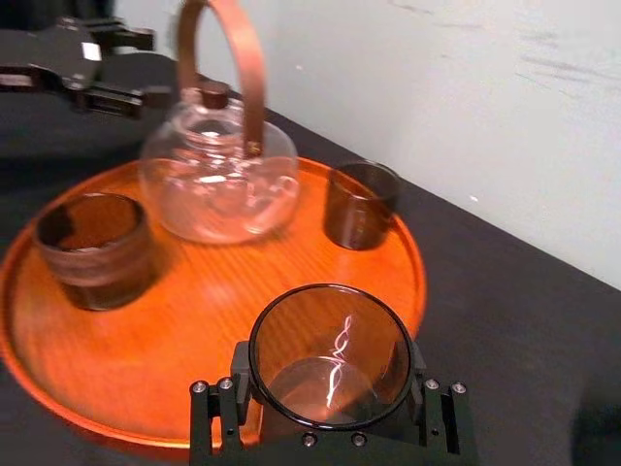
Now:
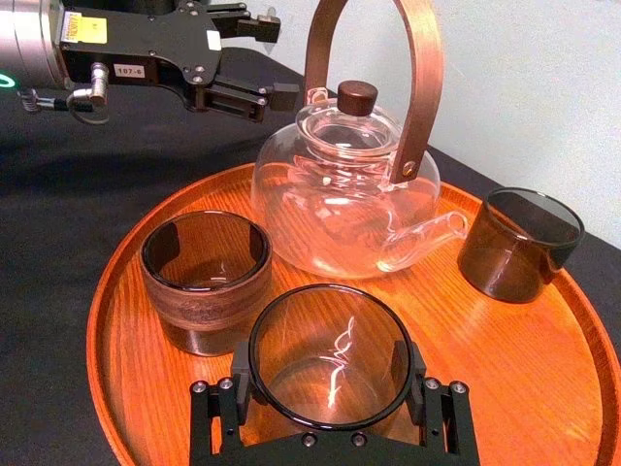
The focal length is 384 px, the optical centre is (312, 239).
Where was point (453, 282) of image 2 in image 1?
[317, 239]
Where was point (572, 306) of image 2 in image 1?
[408, 248]
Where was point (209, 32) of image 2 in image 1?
[85, 44]
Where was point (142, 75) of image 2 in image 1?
[28, 83]
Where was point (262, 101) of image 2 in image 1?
[138, 101]
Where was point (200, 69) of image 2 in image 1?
[77, 76]
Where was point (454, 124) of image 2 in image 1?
[335, 112]
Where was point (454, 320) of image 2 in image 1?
[314, 267]
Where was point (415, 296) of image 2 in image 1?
[285, 252]
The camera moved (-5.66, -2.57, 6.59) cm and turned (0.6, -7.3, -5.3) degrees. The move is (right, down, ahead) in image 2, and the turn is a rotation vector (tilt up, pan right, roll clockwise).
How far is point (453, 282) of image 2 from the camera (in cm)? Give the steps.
Same point in image 1: (317, 239)
Lens distortion: small
Without the rotation = (317, 239) rotated by (-0.6, 7.3, 5.3) degrees = (366, 246)
Shift in x = 366 - 453 = -87 px
Pixels from centre = 366 - 312 = 54 px
Depth = (focal length * move right - pixels from centre * move ahead) / shift = (384 * (-5.66) - 54 * 6.59) / (-87) = (-2173.44 - 355.86) / (-87) = -2529.3 / (-87) = 29.1 cm
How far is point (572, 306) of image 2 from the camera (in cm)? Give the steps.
Same point in image 1: (408, 248)
Lens distortion: small
Without the rotation = (408, 248) rotated by (-0.6, 7.3, 5.3) degrees = (460, 264)
Shift in x = 460 - 572 = -112 px
Pixels from centre = 460 - 312 = 148 px
Depth = (focal length * move right - pixels from centre * move ahead) / shift = (384 * (-5.66) - 148 * 6.59) / (-112) = (-2173.44 - 975.32) / (-112) = -3148.76 / (-112) = 28.1 cm
